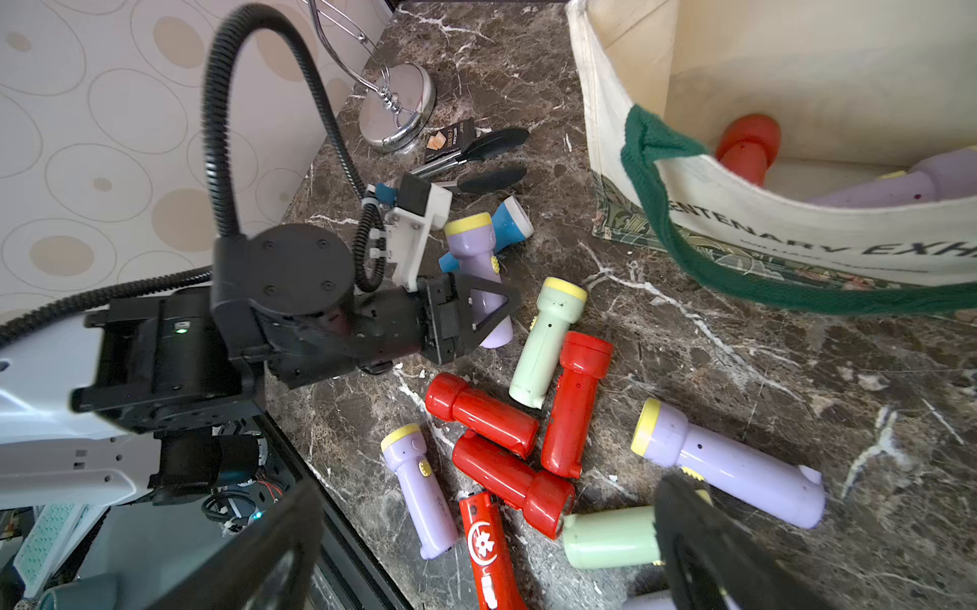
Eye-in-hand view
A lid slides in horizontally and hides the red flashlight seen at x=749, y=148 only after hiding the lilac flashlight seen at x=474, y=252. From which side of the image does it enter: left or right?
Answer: left
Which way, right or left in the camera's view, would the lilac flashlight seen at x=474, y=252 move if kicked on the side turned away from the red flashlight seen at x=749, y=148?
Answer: right
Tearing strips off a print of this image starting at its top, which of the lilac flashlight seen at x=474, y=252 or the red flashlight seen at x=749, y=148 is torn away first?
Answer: the red flashlight
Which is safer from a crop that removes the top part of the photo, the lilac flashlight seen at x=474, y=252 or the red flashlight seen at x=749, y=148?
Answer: the lilac flashlight
